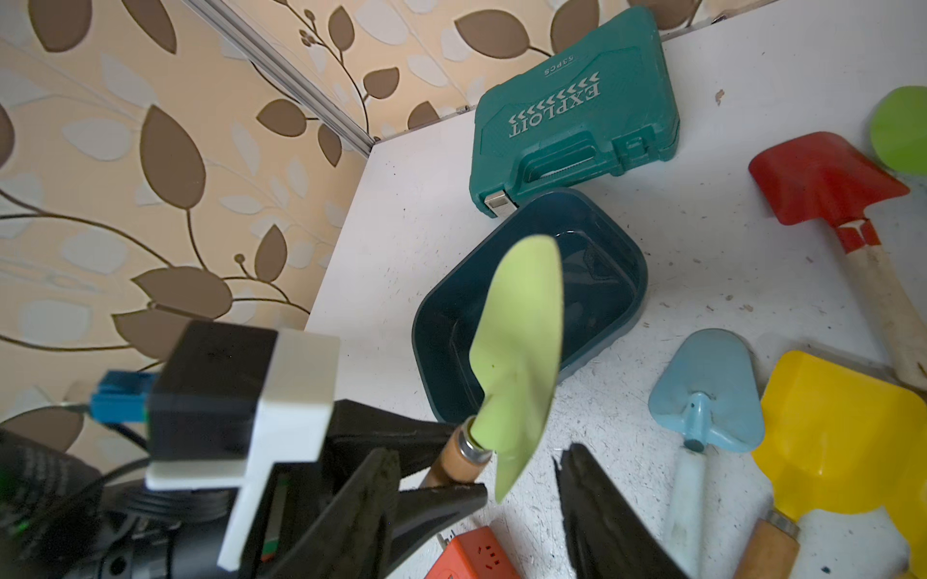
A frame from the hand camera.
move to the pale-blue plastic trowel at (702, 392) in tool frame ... 18 cm right, 9 cm down and 13 cm forward.
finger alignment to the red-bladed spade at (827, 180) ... 27 cm right and 4 cm up.
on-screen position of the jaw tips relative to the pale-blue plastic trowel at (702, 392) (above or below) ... Below.
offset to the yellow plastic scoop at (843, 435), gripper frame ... 24 cm right, 9 cm down and 8 cm forward.
